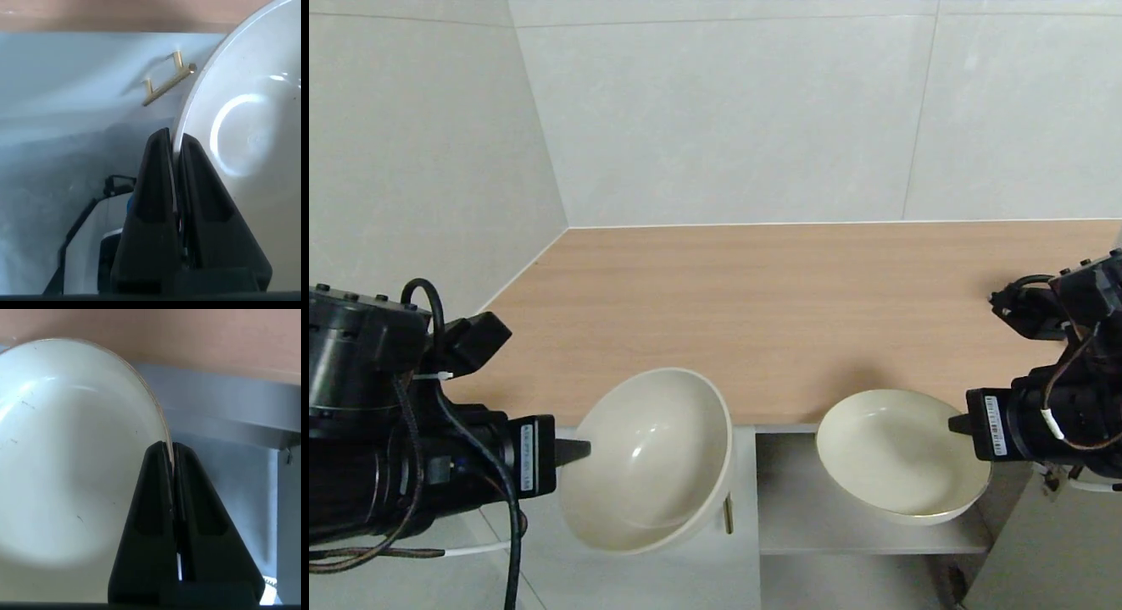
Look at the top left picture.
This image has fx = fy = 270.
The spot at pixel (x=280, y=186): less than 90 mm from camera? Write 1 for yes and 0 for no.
0
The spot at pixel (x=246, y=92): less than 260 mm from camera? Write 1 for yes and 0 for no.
1
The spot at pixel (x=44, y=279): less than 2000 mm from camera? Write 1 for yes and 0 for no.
1
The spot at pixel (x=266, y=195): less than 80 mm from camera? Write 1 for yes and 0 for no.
0
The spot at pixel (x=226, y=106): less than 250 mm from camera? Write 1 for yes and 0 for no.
1
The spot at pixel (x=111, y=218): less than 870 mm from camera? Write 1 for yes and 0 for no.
1
